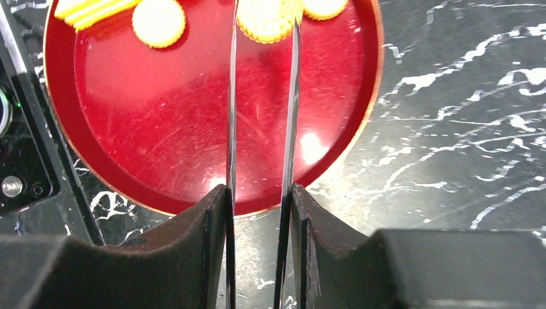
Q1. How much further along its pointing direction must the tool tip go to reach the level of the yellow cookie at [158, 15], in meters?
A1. about 0.184 m

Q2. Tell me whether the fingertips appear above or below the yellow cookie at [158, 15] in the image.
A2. below

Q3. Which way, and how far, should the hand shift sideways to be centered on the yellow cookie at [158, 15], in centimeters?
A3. 9.7 cm left

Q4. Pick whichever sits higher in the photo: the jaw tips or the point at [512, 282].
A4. the jaw tips

